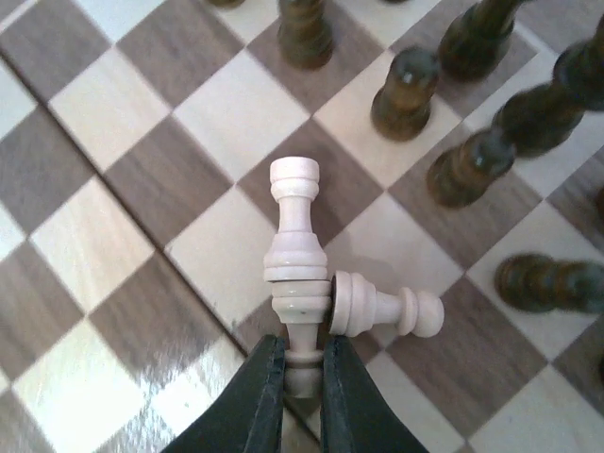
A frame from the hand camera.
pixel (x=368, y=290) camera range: 0.087 m
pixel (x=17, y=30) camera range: 0.119 m
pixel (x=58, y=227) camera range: 0.110 m
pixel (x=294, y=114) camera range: 0.108 m
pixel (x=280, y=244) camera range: 0.091 m
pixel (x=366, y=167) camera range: 0.104 m
